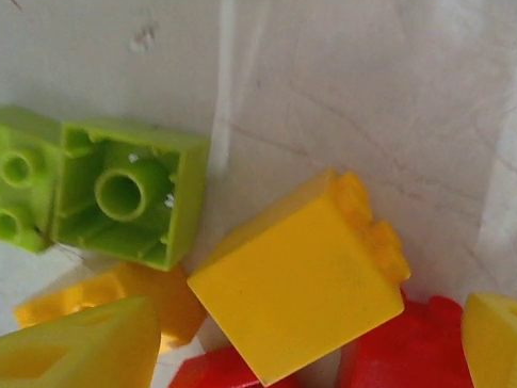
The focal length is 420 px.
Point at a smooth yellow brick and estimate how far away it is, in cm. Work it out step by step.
Pixel: (305, 277)
Opposite edges: (224, 332), (387, 225)
Span in pixels = √((387 − 224)² + (332 − 225)²) = 195 px
Actual span ≈ 4.5 cm
Depth = focal length × actual span / span in pixels = 420 × 4.5 / 195 = 9.7 cm
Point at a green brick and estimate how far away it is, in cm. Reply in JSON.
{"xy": [12, 142], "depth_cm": 10.7}
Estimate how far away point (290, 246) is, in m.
0.09
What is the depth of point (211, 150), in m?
0.12
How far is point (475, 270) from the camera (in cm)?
11.9
